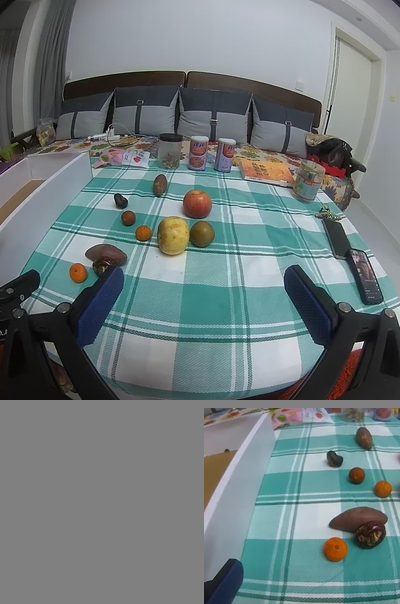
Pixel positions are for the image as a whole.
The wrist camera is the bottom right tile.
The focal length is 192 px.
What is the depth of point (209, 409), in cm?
122.7
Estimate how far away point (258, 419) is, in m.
0.467
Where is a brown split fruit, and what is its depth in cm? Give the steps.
Position in the image: (370, 534)
Opposite edges: (358, 544), (382, 524)
Size in pixels = √((382 - 358)² + (544 - 524)²) = 31 px
Real size ≈ 4.4 cm
Distance from the camera = focal length × real size / size in pixels = 192 × 4.4 / 31 = 27.3 cm
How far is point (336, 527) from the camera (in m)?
0.296
